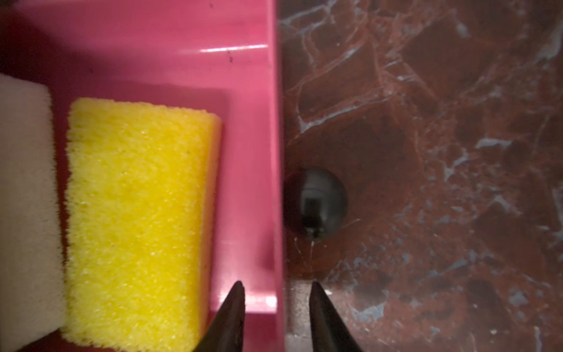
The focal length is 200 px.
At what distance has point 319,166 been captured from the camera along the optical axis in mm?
111

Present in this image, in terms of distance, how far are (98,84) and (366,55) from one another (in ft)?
0.53

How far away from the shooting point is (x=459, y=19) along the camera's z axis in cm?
9.7

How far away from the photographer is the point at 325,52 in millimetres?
108

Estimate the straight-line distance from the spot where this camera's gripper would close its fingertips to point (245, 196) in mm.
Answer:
48

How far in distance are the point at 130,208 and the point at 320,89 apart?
11.8 centimetres

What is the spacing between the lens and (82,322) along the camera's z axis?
0.350 ft

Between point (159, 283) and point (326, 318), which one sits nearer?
point (326, 318)

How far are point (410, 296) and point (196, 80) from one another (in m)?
0.17

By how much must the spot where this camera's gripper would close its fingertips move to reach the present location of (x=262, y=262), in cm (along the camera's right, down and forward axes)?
(-0.8, -0.5, 1.9)

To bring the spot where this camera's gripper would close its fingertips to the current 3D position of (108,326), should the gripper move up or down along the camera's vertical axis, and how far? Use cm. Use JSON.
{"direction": "down", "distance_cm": 2.3}

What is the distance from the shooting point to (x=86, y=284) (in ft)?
0.34

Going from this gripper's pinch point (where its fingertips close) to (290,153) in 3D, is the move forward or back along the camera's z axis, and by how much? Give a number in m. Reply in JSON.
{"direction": "forward", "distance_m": 0.018}

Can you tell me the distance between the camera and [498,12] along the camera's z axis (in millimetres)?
95

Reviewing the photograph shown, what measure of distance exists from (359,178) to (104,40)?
163 millimetres

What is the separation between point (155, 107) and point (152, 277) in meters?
0.08

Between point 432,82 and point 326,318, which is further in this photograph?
point 432,82

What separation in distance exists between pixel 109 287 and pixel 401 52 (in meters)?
0.19

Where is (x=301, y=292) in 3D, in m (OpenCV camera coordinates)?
(0.016, 0.063, 0.116)

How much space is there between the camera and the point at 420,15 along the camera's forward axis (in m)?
0.10

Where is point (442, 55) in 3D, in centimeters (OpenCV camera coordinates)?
(8.5, -5.8, 9.9)

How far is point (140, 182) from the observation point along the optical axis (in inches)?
4.10

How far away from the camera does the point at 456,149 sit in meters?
0.10

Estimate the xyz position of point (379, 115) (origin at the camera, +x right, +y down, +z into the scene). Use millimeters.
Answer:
(56, -31, 105)
